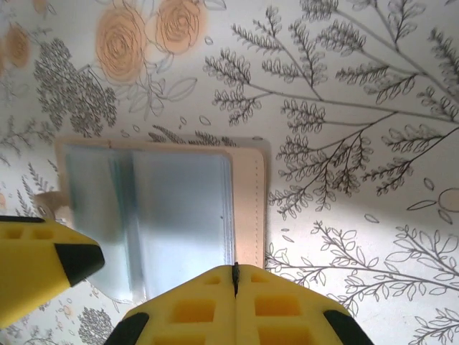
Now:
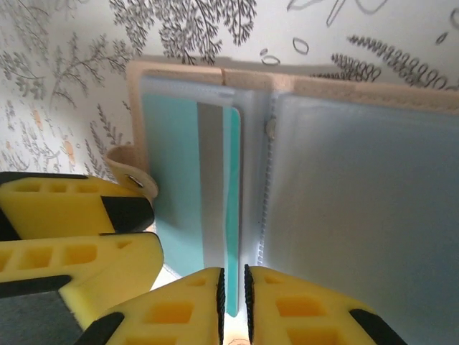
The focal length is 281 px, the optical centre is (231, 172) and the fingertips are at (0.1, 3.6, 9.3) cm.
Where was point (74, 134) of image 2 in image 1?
[7, 187]
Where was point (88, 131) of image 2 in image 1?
[20, 182]
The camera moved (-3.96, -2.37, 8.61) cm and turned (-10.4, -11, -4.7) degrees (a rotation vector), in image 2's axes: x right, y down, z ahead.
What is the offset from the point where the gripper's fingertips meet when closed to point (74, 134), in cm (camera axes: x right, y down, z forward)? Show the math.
In image 1: (7, 187)
Lens distortion: small
Without the rotation = (7, 187) rotated by (10.4, 11, 4.7) degrees = (84, 122)
Disparity in y = 122 - 134 = -12 px
Pixels from centre = 122 - 172 = -50 px
Depth = (focal length * move down - pixels from centre * move ahead) / disparity = (281 * (-2.37) - (-50) * 8.61) / (-12) = (-665.97 - (-430.5)) / (-12) = -235.47 / (-12) = 19.6 cm
Right of the camera = (x - centre x) * depth / focal length = (74 - 231) * 19.6 / 281 = -11.0 cm
Down from the camera = (y - centre y) * depth / focal length = (134 - 172) * 19.6 / 281 = -2.7 cm
From the fingertips = (right, down, depth) - fingertips = (-11.0, -2.7, 19.6) - (0.1, 3.6, 9.3) = (-11.1, -6.3, 10.3) cm
Between the fingers? no
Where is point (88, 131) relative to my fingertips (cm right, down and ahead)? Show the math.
In image 1: (20, 182)
Lens distortion: small
Without the rotation = (20, 182) rotated by (10.4, 11, 4.7) degrees = (94, 119)
Disparity in y = 119 - 131 = -12 px
Pixels from centre = 119 - 172 = -53 px
Depth = (focal length * move down - pixels from centre * move ahead) / disparity = (281 * (-2.37) - (-53) * 8.61) / (-12) = (-665.97 - (-456.33)) / (-12) = -209.64 / (-12) = 17.5 cm
Right of the camera = (x - centre x) * depth / focal length = (88 - 231) * 17.5 / 281 = -8.9 cm
Down from the camera = (y - centre y) * depth / focal length = (131 - 172) * 17.5 / 281 = -2.6 cm
From the fingertips = (right, down, depth) - fingertips = (-8.9, -2.6, 17.5) - (0.1, 3.6, 9.3) = (-9.0, -6.2, 8.2) cm
Between the fingers? no
